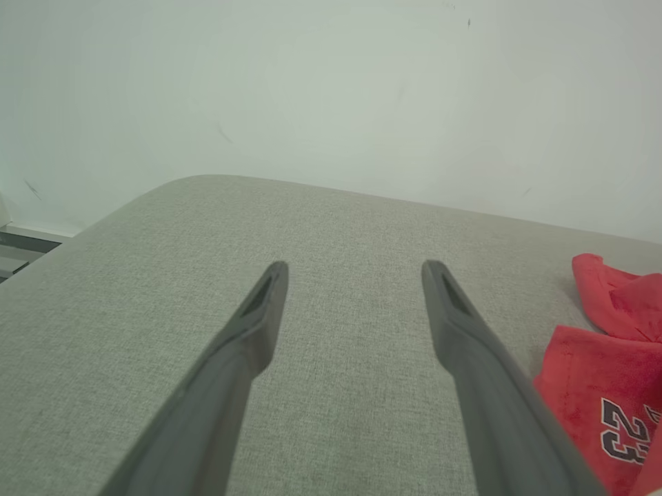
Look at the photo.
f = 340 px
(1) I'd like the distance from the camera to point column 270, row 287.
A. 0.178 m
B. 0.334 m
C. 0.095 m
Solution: C
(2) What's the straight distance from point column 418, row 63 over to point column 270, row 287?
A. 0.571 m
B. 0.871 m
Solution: A
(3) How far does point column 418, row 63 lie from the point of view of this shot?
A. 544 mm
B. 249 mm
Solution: A
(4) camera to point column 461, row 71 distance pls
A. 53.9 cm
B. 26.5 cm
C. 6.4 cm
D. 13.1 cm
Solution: A
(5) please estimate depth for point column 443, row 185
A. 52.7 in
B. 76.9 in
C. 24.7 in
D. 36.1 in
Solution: C
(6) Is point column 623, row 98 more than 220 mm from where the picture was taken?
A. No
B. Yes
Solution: B
